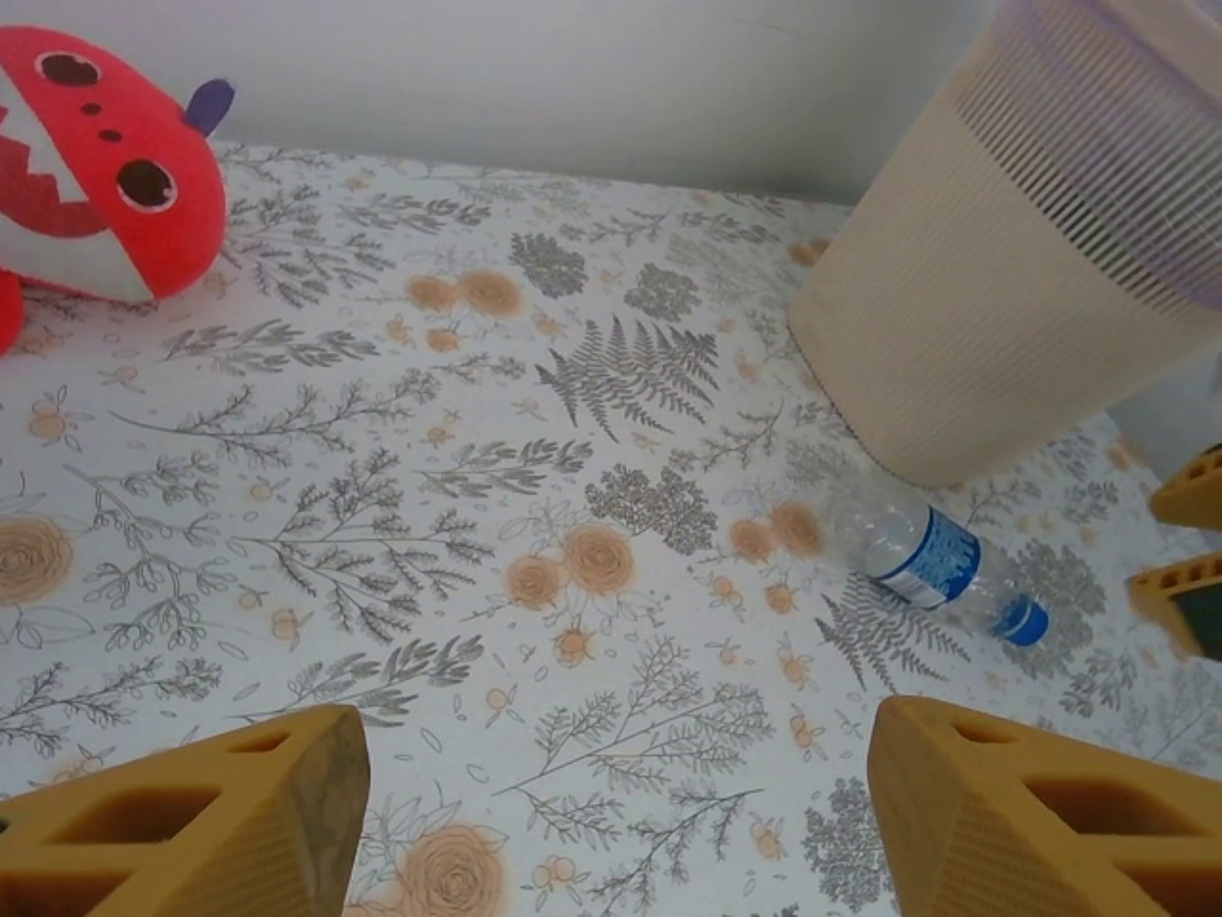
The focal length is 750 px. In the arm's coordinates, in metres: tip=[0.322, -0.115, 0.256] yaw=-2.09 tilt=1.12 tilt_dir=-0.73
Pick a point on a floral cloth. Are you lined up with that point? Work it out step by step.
Floral cloth: at (461, 463)
Spot straight below the gripper: (362, 916)
Gap right in the picture ≈ 0.013 m
Gap up in the picture ≈ 0.215 m
Picture right, in the arm's axes = (cos(yaw), sin(yaw)) = (cos(-2.09), sin(-2.09)) = (-0.496, -0.868)
Picture up, in the arm's axes = (-sin(yaw), cos(yaw)) = (0.868, -0.496)
Move = gap right × picture right + gap up × picture up = 0.013 × (-0.496, -0.868) + 0.215 × (0.868, -0.496) = (0.180, -0.118) m
Target = tip + move = (0.322, -0.115) + (0.180, -0.118) = (0.502, -0.233) m
Length of the move = √(0.180² + (-0.118)²) = 0.215 m
Lined up (within 0.02 m)? 0.215 ≥ 0.02, so no
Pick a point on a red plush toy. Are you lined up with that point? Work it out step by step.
Red plush toy: at (111, 191)
Spot straight below the gripper: (362, 916)
Gap right in the picture ≈ -0.166 m
Gap up in the picture ≈ 0.259 m
Picture right, in the arm's axes = (cos(yaw), sin(yaw)) = (cos(-2.09), sin(-2.09)) = (-0.496, -0.868)
Picture up, in the arm's axes = (-sin(yaw), cos(yaw)) = (0.868, -0.496)
Move = gap right × picture right + gap up × picture up = -0.166 × (-0.496, -0.868) + 0.259 × (0.868, -0.496) = (0.307, 0.016) m
Target = tip + move = (0.322, -0.115) + (0.307, 0.016) = (0.629, -0.099) m
Length of the move = √(0.307² + 0.016²) = 0.307 m
Lined up (within 0.02 m)? 0.307 ≥ 0.02, so no
